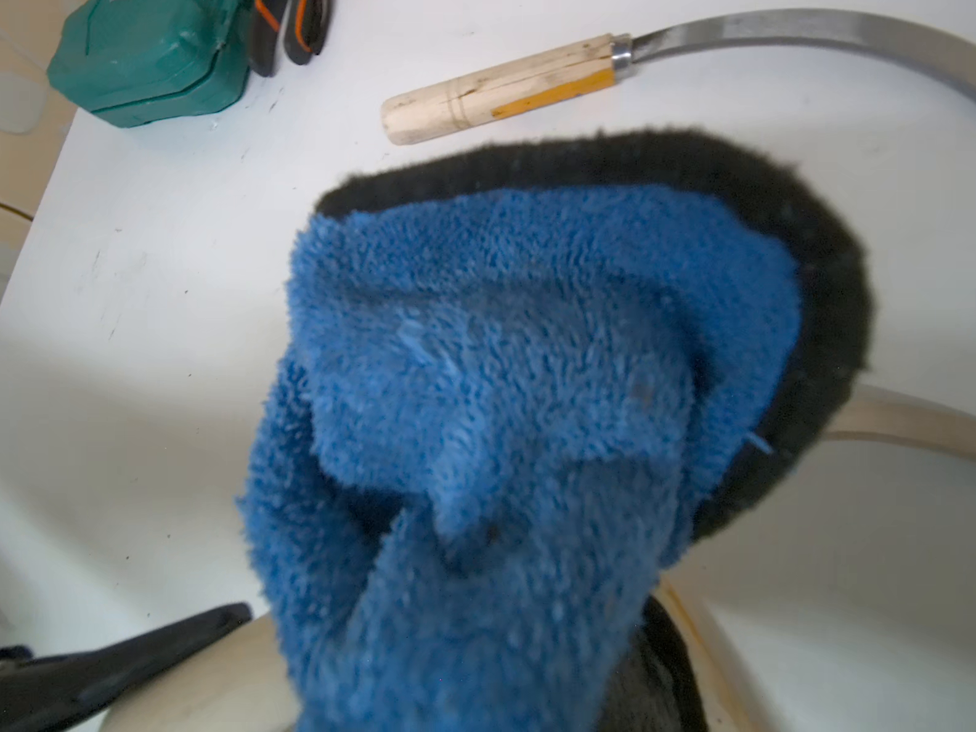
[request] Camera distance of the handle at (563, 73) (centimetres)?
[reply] 20.8 centimetres.
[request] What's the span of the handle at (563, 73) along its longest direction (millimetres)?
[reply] 137 millimetres.
